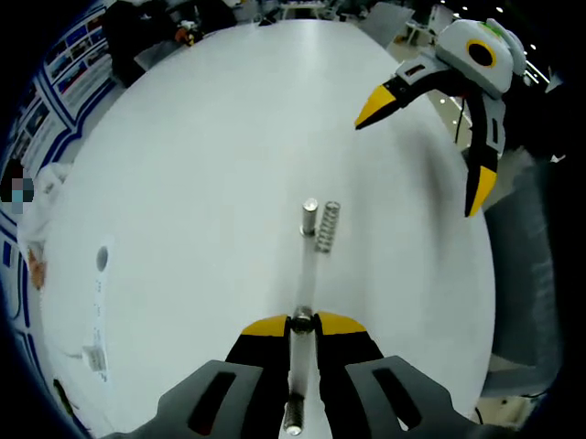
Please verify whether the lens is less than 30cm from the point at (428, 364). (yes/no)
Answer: Yes
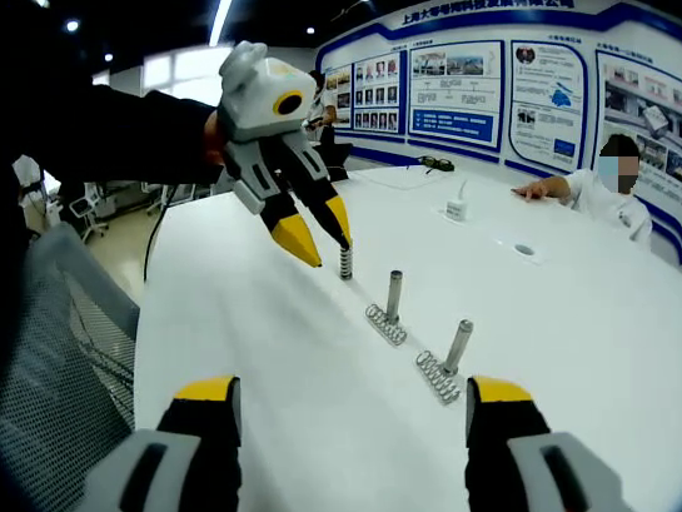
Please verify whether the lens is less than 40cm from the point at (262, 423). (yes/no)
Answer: Yes
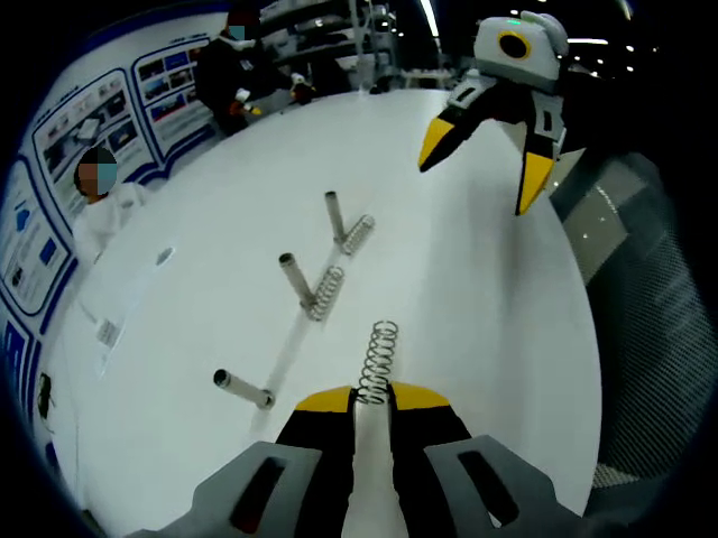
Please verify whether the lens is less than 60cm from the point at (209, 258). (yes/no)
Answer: Yes
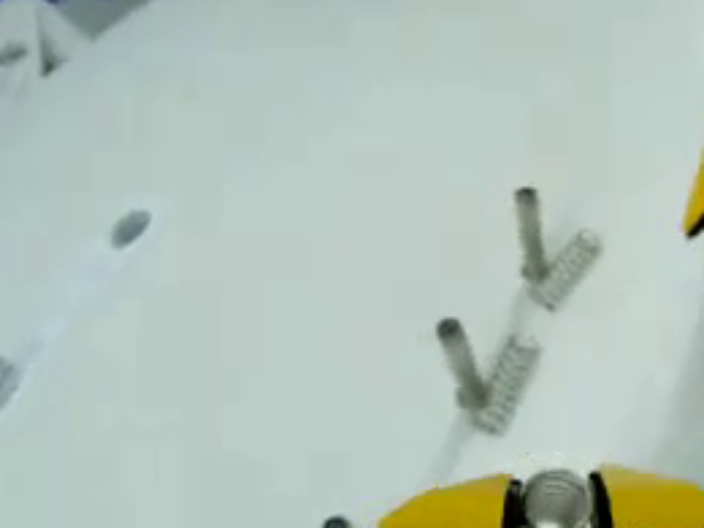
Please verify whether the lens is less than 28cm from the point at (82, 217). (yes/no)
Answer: No
